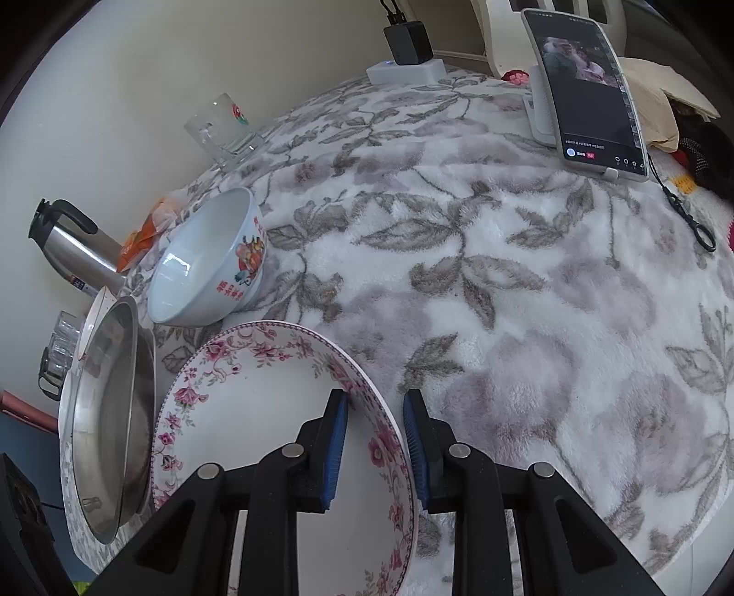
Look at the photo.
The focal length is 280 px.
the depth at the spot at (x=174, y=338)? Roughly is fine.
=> 22 cm
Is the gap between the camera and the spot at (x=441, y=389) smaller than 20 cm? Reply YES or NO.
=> YES
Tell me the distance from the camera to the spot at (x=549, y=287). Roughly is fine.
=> 12 cm
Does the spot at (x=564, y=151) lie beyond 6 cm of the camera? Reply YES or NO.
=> YES
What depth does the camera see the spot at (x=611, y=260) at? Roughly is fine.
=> 11 cm
